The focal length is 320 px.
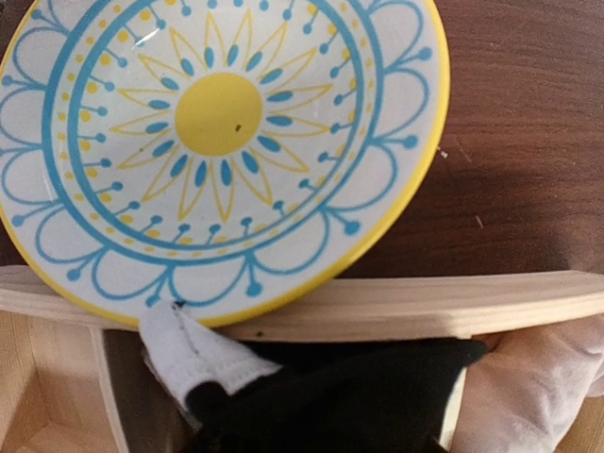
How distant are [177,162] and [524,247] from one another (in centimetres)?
14.1

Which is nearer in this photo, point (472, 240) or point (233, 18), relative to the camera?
point (233, 18)

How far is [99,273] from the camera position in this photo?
0.063 m

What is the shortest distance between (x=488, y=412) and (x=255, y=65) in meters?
0.136

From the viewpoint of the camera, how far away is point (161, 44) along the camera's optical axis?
9.3 centimetres

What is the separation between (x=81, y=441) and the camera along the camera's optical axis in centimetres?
11.0

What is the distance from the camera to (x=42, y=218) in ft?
0.206

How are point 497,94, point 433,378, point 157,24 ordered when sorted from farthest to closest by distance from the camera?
point 497,94
point 157,24
point 433,378

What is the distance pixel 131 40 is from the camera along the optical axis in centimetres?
8.6

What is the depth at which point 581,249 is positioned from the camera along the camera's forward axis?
0.381ft

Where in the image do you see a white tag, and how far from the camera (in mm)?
(193, 354), 54 mm

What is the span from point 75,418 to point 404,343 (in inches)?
6.26

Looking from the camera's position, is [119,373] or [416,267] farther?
[416,267]

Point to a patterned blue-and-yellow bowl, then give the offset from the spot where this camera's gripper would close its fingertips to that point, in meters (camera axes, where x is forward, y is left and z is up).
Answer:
(217, 123), offset (0.008, 0.033, 0.091)

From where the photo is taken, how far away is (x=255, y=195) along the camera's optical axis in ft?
0.319

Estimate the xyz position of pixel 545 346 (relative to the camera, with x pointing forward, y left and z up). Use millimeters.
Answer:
(78, -74, -35)

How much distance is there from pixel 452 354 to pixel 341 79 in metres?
0.080

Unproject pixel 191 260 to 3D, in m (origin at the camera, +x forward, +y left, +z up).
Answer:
(0.075, 0.030, -0.006)

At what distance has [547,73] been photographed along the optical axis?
113mm
